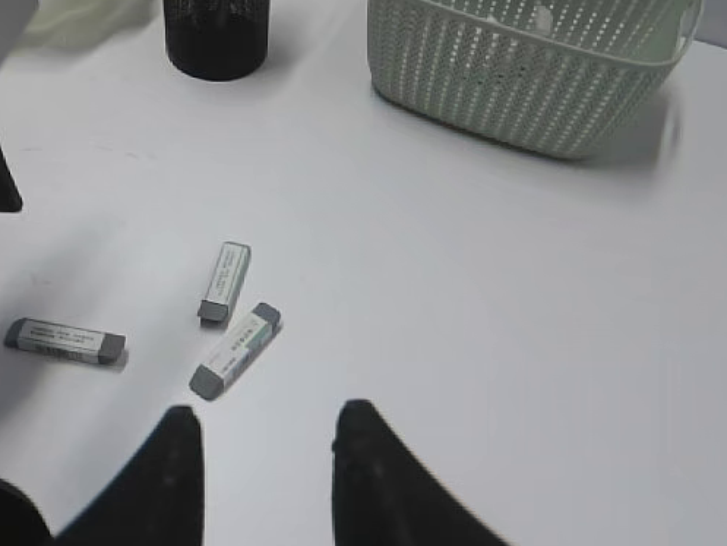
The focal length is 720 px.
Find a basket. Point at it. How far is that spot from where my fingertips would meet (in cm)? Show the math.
Where the fingertips would meet: at (272, 462), depth ≈ 12.1 cm
Basket: at (534, 68), depth ≈ 43.0 cm
Ahead = object depth − fingertip depth = 43.0 − 12.1 = 30.9 cm
Right of the fingertips ≈ 15.3 cm
Down from the fingertips ≈ -17.0 cm
Total distance = √(ahead² + right² + down²) = √(30.9² + 15.3² + (-17.0)²) = 38.4 cm
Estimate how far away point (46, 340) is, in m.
0.366
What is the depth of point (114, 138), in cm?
46.9
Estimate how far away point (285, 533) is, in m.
0.326
